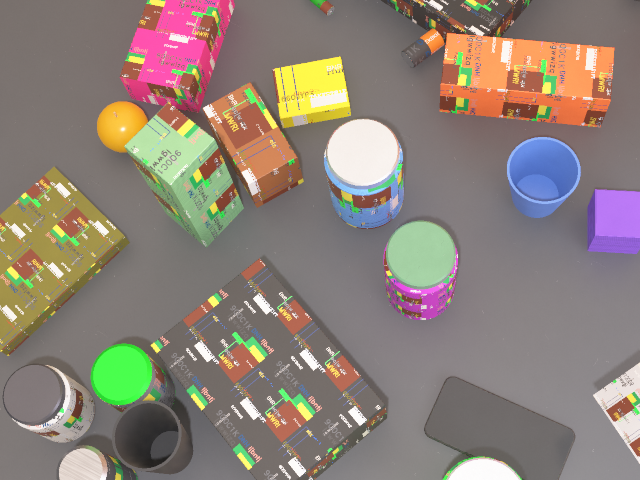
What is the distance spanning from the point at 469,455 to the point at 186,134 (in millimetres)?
467

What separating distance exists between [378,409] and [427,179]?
0.315 m

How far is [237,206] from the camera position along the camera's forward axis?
1.253m

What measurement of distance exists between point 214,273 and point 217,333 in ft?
0.428

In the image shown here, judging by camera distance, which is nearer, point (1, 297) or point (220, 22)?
point (1, 297)

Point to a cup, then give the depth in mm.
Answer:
[151, 439], 1174 mm

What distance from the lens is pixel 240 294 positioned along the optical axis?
3.764 feet

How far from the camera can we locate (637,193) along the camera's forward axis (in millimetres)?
1176

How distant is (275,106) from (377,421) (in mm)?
427

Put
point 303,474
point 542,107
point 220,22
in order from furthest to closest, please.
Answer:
point 220,22, point 542,107, point 303,474

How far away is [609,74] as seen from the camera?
1.211 m

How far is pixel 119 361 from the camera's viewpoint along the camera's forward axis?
109.4cm

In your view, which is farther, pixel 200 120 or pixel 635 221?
pixel 200 120

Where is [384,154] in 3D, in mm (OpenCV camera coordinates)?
(71, -94, 1134)

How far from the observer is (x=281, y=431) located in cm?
109.2

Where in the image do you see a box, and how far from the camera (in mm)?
(270, 379), 1112 mm

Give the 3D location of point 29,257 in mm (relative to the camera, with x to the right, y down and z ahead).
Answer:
(-351, 21, 1249)

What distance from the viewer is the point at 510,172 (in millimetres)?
1192

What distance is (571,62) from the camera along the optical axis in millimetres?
1220
